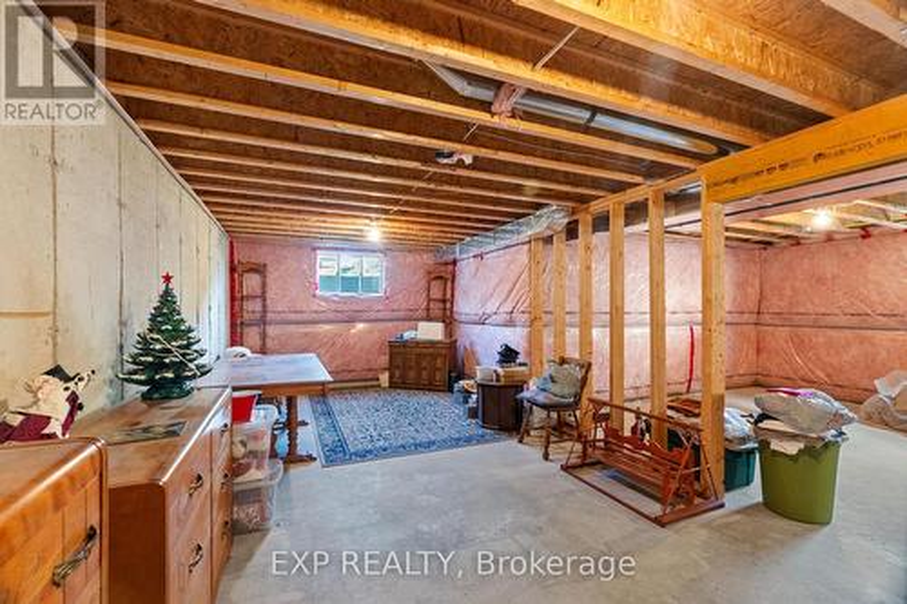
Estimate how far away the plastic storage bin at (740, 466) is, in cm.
302.7
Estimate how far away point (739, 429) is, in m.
3.05
